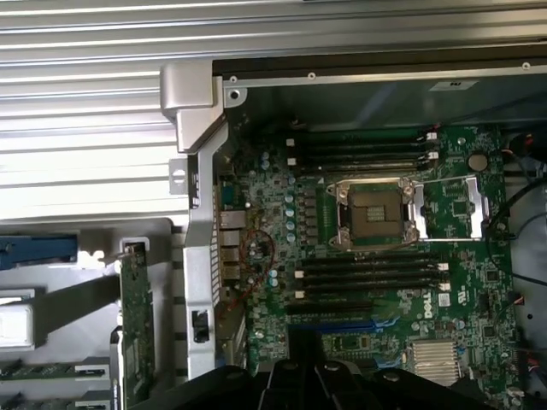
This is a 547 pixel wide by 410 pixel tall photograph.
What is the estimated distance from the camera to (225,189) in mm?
359

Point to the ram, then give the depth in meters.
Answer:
[38,371], 0.352 meters

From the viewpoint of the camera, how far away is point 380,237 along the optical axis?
0.36m

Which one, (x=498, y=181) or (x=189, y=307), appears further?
(x=498, y=181)

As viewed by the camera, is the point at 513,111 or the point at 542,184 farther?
the point at 542,184

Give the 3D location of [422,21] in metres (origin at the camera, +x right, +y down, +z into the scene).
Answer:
(0.172, -0.216, 0.383)

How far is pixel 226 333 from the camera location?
25.8 cm

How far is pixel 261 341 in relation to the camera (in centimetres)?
35.6

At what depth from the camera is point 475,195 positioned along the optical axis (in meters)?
0.31

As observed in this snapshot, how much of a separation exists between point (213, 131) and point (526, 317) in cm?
38.0

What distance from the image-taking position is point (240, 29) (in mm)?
388

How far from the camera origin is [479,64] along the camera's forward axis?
0.21 meters

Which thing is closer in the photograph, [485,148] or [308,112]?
[308,112]

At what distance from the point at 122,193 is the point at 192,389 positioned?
337mm

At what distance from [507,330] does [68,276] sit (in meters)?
0.48

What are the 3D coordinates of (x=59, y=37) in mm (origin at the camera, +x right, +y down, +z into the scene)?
(-254, -205, 396)

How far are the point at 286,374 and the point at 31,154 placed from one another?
1.389ft

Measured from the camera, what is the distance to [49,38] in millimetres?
396
